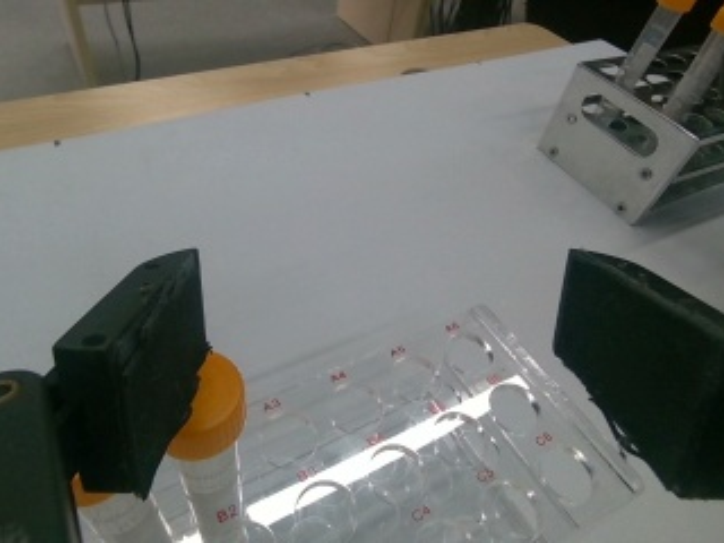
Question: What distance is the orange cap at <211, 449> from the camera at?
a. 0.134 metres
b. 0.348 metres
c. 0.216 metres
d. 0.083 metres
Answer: d

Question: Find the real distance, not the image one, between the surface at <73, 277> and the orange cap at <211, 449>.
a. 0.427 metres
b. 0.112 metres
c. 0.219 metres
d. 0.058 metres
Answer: c

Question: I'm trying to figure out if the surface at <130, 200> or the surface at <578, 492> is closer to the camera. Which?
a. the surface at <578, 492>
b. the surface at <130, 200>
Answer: a

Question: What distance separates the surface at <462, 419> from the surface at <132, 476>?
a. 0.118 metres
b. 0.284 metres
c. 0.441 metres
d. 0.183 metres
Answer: a

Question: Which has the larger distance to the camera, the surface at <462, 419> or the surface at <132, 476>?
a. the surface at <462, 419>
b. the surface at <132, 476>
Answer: a

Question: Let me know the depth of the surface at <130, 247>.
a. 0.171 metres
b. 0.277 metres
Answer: b

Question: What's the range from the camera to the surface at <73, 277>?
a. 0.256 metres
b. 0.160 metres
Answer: a

